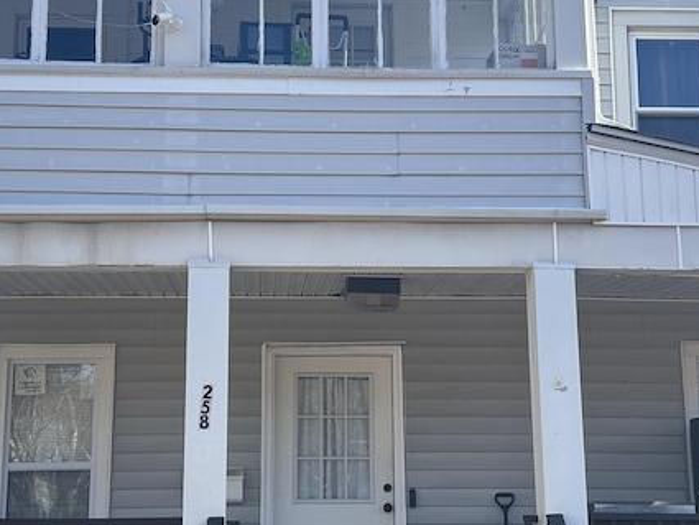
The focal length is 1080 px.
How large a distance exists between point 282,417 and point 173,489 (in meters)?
0.93

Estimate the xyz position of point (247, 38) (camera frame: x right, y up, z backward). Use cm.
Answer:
(-65, 143, -692)

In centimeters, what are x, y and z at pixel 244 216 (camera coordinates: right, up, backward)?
(-58, 26, -599)

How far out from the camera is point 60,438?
788 cm

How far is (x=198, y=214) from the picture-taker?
19.6 feet

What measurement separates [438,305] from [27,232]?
3.27 m

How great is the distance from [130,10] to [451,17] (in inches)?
84.6

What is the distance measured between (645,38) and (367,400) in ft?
12.3

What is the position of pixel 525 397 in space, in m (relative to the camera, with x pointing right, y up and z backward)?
(1.30, -1.00, -8.05)

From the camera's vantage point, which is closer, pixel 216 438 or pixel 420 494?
pixel 216 438

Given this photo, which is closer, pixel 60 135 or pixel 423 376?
pixel 60 135

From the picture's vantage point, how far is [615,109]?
28.3ft

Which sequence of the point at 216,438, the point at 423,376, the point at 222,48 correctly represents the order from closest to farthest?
the point at 216,438, the point at 222,48, the point at 423,376

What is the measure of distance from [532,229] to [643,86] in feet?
10.7

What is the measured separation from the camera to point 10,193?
5.98 m

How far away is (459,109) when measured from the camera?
629 centimetres

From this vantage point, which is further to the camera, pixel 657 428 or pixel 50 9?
pixel 657 428

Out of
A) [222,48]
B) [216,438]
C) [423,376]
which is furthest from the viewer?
[423,376]

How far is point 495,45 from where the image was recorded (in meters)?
6.46

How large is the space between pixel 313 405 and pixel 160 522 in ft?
8.20

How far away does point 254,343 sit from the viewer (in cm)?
791

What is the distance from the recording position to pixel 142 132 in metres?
6.09

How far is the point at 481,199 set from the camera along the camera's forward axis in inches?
243
